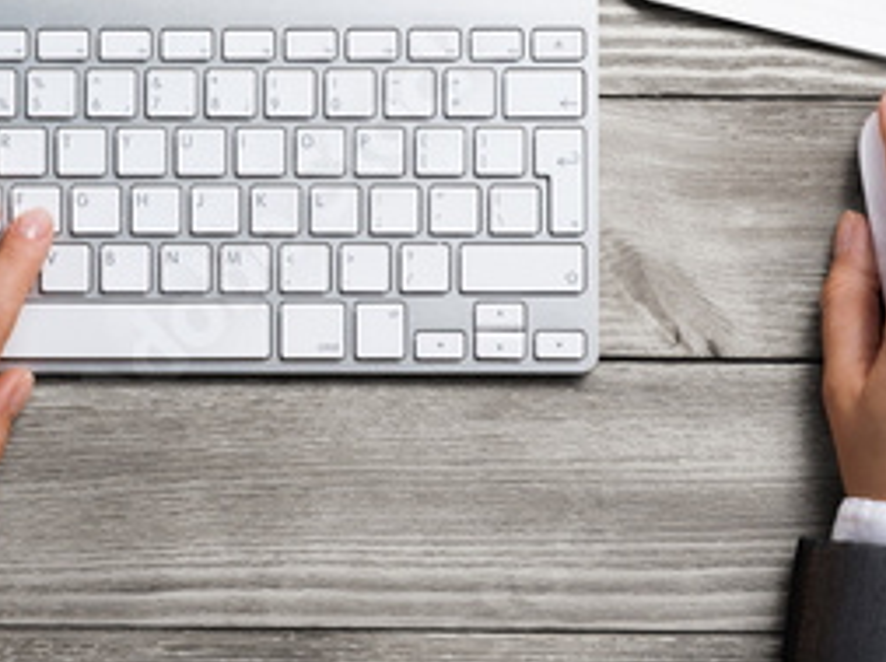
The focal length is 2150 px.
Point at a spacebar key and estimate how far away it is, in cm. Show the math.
Position in the image: (141, 334)
Opposite edges: (12, 334), (271, 331)
Apparent size = √((271 − 12)² + (334 − 331)²) = 259 px
True size ≈ 8.2 cm
Distance from the camera = focal length × true size ÷ apparent size = 2150 × 8.2 ÷ 259 = 68.1 cm
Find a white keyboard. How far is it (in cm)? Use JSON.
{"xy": [183, 152], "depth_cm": 68.4}
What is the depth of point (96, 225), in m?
0.682
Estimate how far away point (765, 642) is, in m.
0.692
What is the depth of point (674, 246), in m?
0.697
